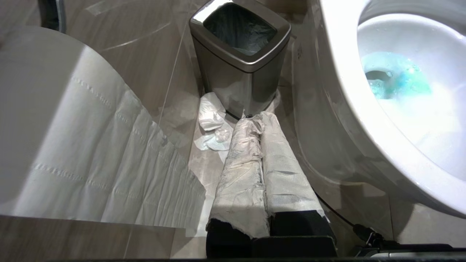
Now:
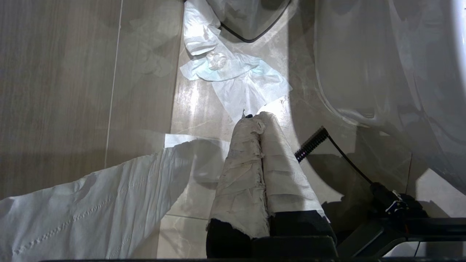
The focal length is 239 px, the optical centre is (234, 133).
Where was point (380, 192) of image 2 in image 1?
[361, 230]
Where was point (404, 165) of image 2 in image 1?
[386, 219]
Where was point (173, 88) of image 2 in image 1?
[188, 156]
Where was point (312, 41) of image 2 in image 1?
[293, 122]
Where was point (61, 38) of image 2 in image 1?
[141, 98]
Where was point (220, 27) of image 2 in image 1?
[225, 112]
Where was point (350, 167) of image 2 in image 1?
[339, 221]
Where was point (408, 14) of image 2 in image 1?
[328, 86]
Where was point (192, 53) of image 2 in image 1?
[205, 129]
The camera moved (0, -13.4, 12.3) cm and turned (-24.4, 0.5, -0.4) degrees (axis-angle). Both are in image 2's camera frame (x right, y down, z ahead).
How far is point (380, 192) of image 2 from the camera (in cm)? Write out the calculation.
Match in image 1: (361, 230)
Lens distortion: small
With the camera's turn undone = (361, 230) rotated by (24.4, -0.5, 0.4) degrees = (349, 124)
Disparity in y = 124 - 192 = -68 px
Pixels from centre = 124 - 133 = -9 px
Depth = (focal length * move down - pixels from centre * move ahead) / disparity = (239 * (-13.4) - (-9) * 12.3) / (-68) = (-3202.6 - (-110.7)) / (-68) = -3091.9 / (-68) = 45.5 cm
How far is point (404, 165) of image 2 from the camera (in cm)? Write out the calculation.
Match in image 1: (386, 219)
Lens distortion: small
With the camera's turn undone = (386, 219) rotated by (24.4, -0.5, 0.4) degrees = (374, 115)
Disparity in y = 115 - 165 = -50 px
Pixels from centre = 115 - 133 = -18 px
Depth = (focal length * move down - pixels from centre * move ahead) / disparity = (239 * (-13.4) - (-18) * 12.3) / (-50) = (-3202.6 - (-221.4)) / (-50) = -2981.2 / (-50) = 59.6 cm
